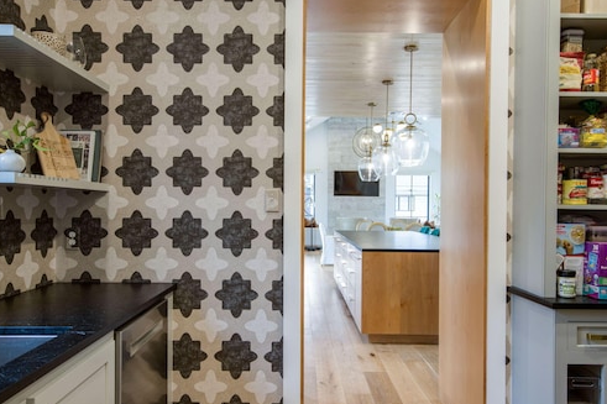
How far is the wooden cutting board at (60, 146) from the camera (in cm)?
180.6
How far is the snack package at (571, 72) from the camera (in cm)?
187.4
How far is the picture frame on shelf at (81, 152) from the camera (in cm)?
202.3
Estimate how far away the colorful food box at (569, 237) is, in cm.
186.9
